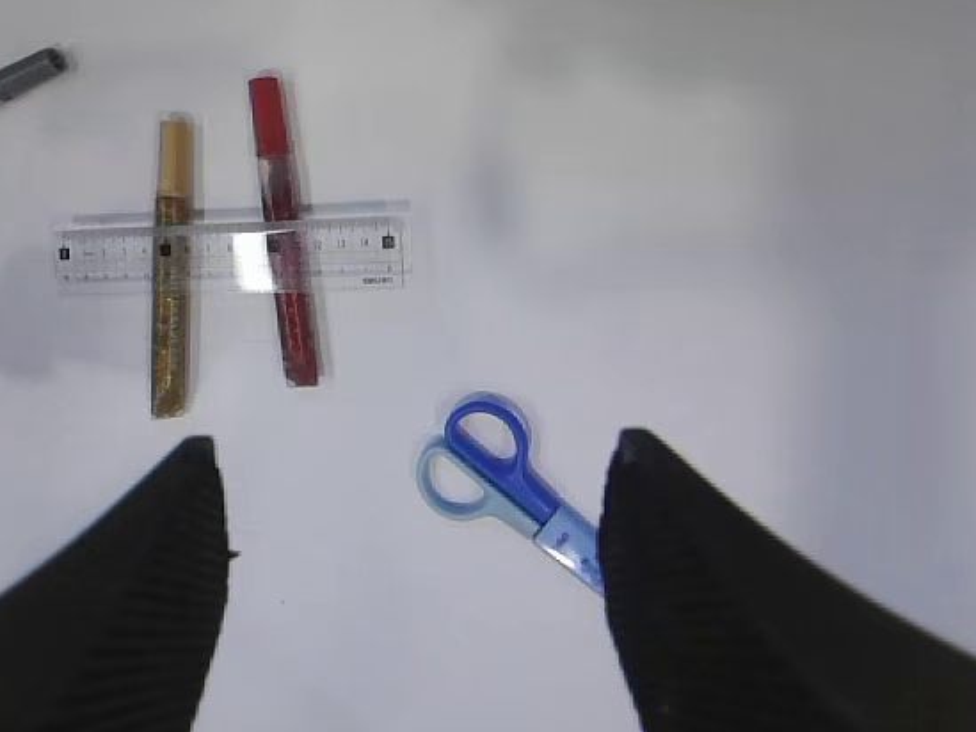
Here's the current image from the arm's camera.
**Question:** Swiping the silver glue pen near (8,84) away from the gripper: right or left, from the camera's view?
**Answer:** left

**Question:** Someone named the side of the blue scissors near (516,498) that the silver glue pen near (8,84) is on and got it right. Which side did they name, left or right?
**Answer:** left

